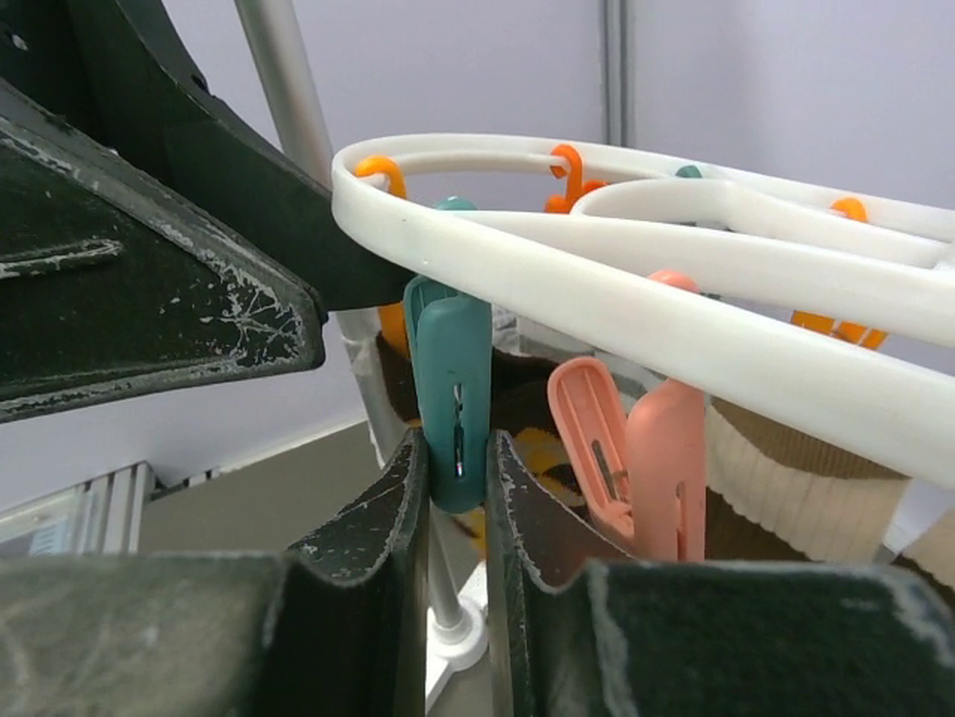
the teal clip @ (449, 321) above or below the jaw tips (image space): Above.
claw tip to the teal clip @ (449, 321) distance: 4 centimetres.
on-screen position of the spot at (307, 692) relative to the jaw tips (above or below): Below.
